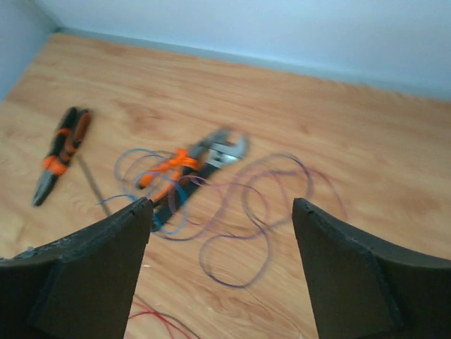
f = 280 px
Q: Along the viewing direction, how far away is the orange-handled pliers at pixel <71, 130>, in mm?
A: 529mm
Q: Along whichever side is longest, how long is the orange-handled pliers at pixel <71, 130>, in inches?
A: 7.8in
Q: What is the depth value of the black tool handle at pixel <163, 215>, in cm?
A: 39.3cm
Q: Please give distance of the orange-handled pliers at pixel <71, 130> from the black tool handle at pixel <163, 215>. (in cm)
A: 28.7cm
